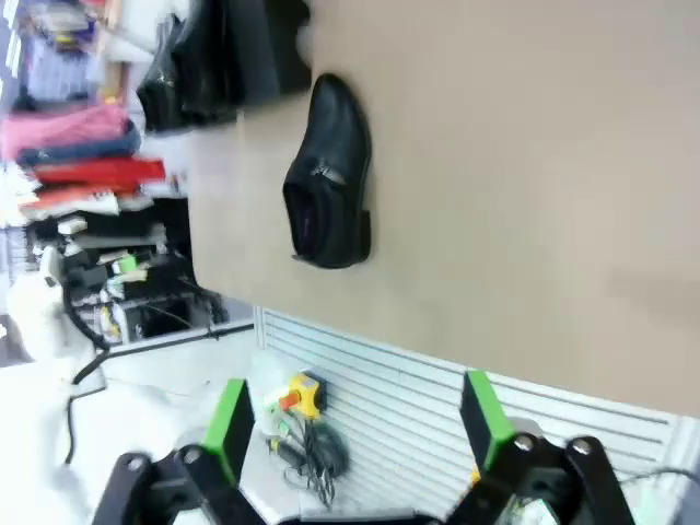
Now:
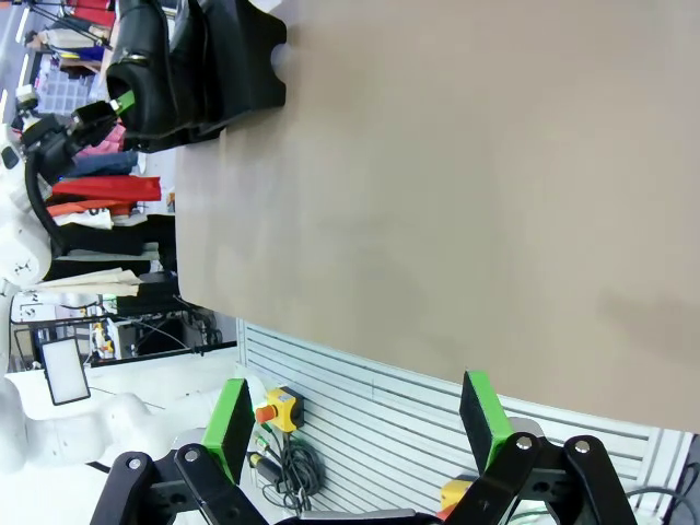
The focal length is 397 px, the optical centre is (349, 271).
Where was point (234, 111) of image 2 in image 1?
[256, 94]
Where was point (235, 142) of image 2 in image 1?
[254, 125]
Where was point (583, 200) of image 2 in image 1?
[627, 201]
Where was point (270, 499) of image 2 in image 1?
[292, 481]
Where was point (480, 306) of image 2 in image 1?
[523, 299]
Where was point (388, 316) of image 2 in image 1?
[428, 307]
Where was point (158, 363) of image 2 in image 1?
[171, 350]
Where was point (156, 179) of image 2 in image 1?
[161, 161]
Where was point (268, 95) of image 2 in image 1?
[293, 78]
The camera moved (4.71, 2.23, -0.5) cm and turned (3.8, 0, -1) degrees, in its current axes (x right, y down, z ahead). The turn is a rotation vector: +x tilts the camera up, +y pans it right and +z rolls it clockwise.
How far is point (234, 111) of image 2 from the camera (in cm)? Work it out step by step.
Match in image 1: (256, 94)
Lens distortion: too large to triangulate
Depth ≈ 59.6 cm
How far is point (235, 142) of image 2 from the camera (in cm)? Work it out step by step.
Match in image 1: (254, 125)
Lens distortion: too large to triangulate
Depth ≈ 73.1 cm
